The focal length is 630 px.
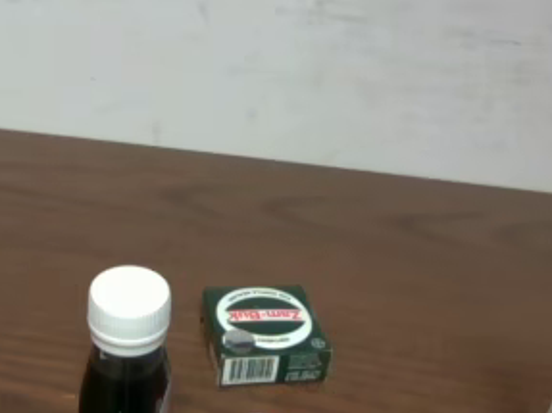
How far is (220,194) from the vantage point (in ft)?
1.781

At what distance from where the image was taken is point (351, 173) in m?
0.619

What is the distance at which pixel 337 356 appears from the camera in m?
0.379

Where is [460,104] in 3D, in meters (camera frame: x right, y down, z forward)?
(0.167, -0.092, 0.596)

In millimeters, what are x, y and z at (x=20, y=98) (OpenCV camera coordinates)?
(-246, -103, 586)

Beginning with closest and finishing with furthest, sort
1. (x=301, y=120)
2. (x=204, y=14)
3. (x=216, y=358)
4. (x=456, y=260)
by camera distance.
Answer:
1. (x=216, y=358)
2. (x=456, y=260)
3. (x=204, y=14)
4. (x=301, y=120)

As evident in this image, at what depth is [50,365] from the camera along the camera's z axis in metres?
0.330

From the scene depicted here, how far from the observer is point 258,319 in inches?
13.96

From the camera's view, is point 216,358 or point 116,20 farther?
point 116,20

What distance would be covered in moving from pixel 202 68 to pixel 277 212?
0.154 meters

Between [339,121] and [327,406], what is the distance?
0.324 metres

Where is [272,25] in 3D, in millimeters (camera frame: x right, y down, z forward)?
(-5, -157, 558)

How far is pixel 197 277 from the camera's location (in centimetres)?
42.9

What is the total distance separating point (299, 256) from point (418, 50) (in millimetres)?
227

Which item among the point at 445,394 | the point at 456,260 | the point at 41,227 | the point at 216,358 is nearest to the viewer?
the point at 216,358

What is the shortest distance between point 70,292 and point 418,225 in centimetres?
29.8

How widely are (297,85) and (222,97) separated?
7.0 centimetres

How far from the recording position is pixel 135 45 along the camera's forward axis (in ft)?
1.850

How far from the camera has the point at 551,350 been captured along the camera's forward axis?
1.371 ft

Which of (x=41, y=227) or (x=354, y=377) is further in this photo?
(x=41, y=227)

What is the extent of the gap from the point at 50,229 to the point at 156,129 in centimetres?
18.2

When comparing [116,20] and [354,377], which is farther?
[116,20]

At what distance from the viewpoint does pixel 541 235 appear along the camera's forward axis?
1.850 feet
